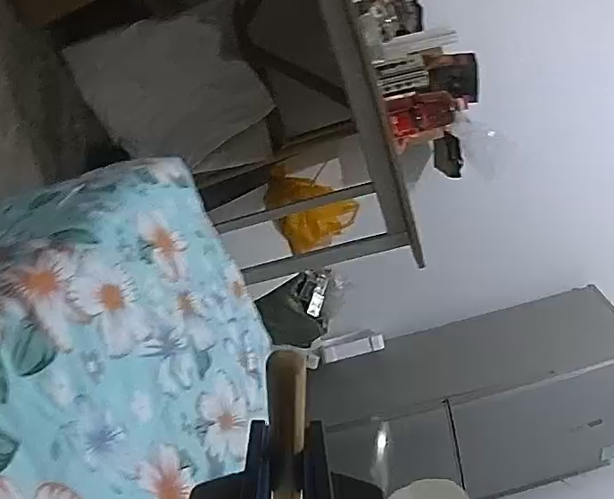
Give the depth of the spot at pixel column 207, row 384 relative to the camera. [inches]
14.9in
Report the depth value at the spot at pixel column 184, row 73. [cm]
139.5cm
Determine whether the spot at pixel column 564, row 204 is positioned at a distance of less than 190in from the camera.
yes
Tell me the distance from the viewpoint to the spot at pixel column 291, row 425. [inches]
4.0in
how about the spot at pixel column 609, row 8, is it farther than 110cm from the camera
yes
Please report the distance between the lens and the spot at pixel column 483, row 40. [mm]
2172mm
